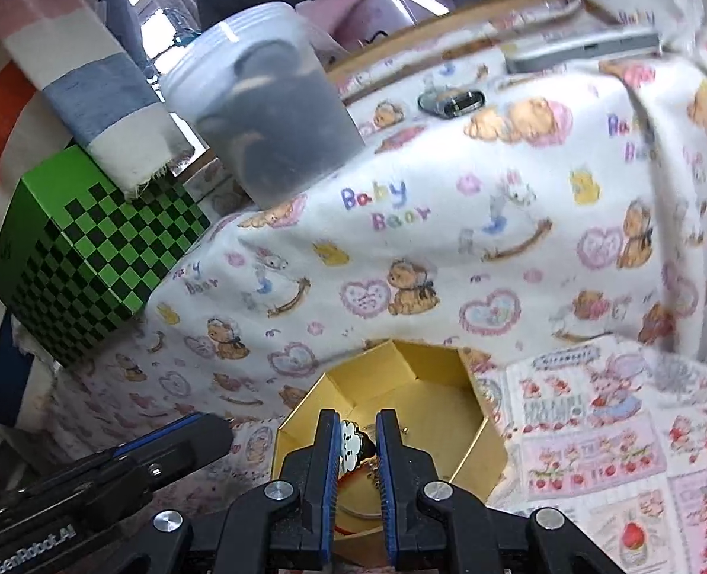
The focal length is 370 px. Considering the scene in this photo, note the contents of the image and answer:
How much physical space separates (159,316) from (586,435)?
0.910 feet

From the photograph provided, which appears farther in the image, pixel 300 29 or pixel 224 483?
pixel 224 483

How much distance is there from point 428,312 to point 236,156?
13.9 centimetres

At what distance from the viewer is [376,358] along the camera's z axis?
8.76 inches

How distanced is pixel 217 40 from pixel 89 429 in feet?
1.659

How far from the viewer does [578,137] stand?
0.418 feet

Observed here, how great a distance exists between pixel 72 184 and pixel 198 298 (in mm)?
128

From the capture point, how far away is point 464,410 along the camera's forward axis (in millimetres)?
191

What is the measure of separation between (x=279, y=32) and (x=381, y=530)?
234mm

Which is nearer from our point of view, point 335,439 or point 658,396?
point 335,439

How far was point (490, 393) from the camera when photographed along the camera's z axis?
19.1 cm

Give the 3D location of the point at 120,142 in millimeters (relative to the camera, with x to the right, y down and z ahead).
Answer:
(-162, -106, 204)

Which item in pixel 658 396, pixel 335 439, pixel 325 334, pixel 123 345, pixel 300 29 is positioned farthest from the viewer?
pixel 123 345

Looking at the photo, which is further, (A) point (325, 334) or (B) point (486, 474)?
(A) point (325, 334)

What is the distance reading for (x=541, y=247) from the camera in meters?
0.159

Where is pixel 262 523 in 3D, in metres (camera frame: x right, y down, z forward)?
(-0.019, 0.049, 0.062)

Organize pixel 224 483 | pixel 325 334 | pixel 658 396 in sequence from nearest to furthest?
pixel 658 396 < pixel 325 334 < pixel 224 483

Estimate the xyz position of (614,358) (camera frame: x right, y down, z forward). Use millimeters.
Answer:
(150, 37, 167)

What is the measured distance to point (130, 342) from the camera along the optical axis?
0.261m

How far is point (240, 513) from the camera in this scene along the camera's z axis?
0.213 feet

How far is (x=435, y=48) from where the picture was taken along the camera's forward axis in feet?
0.691

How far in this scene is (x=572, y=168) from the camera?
5.31 inches

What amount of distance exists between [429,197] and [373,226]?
3.0cm
